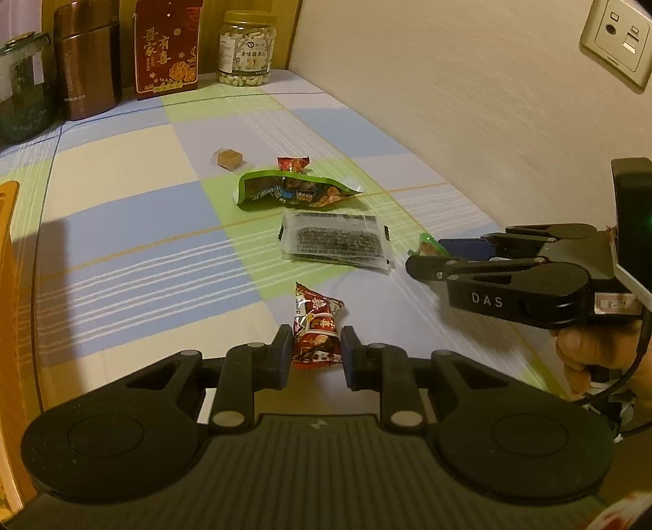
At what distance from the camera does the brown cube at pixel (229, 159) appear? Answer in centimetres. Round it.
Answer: It's roughly 29 cm from the lens.
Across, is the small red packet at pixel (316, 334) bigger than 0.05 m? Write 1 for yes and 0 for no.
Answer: 0
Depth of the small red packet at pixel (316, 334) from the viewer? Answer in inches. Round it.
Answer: It's about 6 in away.
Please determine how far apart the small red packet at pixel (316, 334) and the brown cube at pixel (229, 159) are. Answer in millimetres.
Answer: Close to 211 mm.
